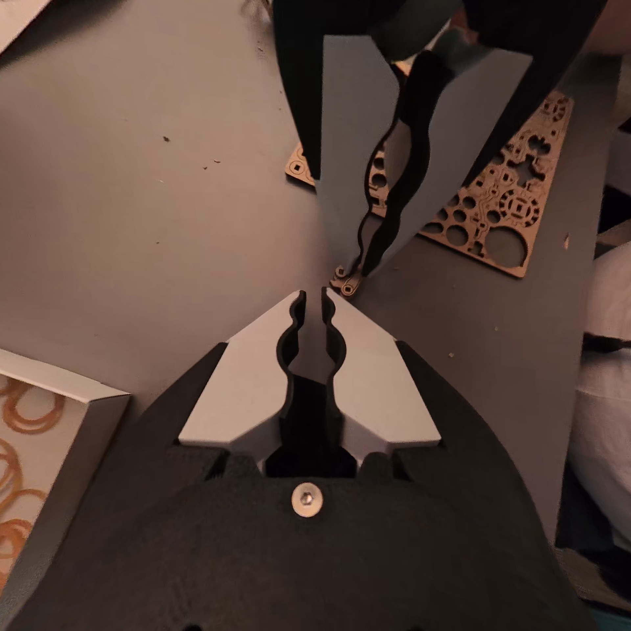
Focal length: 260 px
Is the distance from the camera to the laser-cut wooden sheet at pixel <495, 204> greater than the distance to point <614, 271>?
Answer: Nope
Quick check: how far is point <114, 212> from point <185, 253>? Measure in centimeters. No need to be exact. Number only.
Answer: 5
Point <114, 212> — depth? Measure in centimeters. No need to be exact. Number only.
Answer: 17
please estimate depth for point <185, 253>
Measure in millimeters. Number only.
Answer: 171
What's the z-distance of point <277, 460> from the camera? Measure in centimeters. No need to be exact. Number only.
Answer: 15
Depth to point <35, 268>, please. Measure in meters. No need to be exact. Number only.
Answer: 0.16
